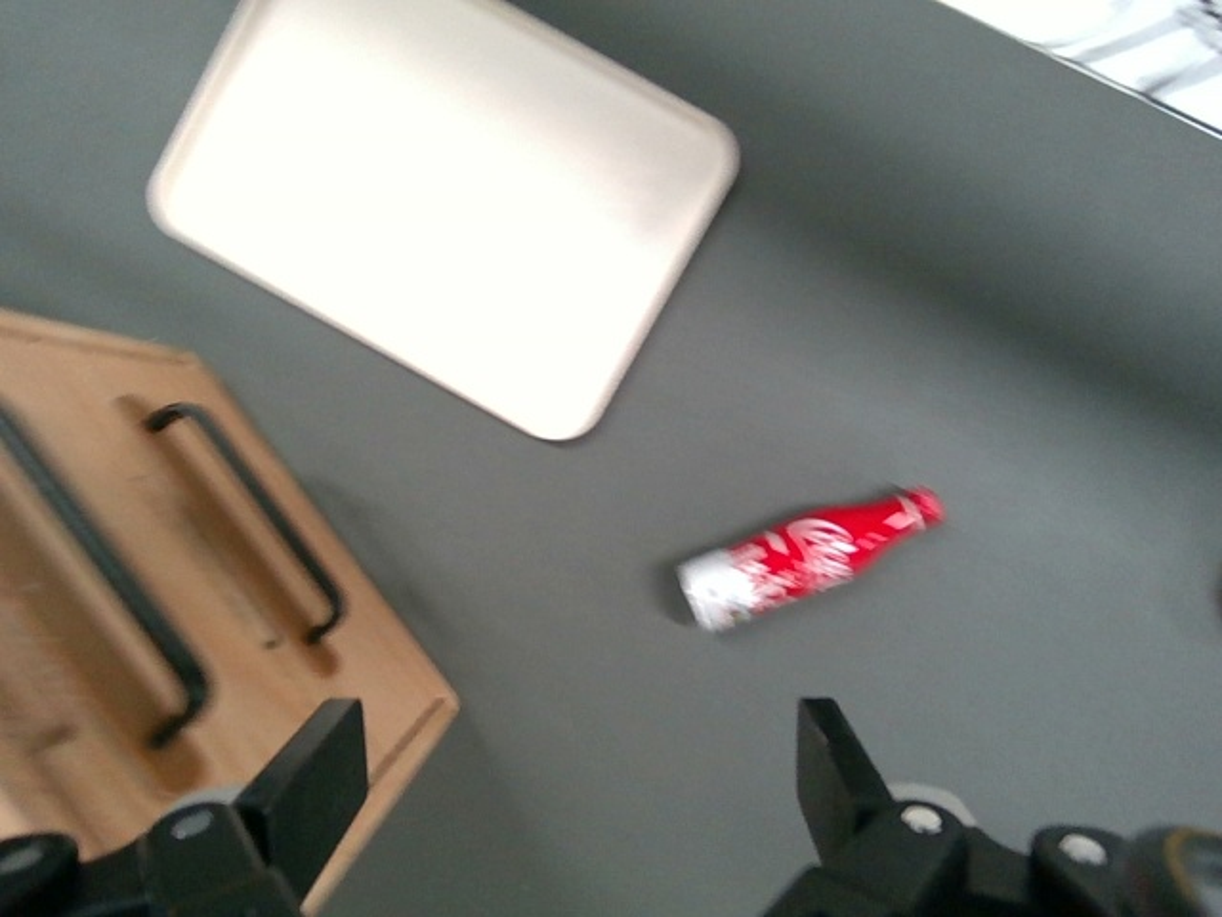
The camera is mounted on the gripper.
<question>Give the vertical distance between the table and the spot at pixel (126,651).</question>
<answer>10.6 in</answer>
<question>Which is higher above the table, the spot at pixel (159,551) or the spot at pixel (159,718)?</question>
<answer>the spot at pixel (159,718)</answer>
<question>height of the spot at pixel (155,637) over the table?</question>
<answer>10.6 in</answer>
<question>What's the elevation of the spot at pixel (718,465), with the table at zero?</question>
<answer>0.0 in</answer>
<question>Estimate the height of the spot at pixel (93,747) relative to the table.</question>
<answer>12.0 in</answer>
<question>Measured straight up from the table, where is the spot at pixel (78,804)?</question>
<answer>12.7 in</answer>
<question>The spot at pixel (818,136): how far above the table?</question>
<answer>0.0 in</answer>
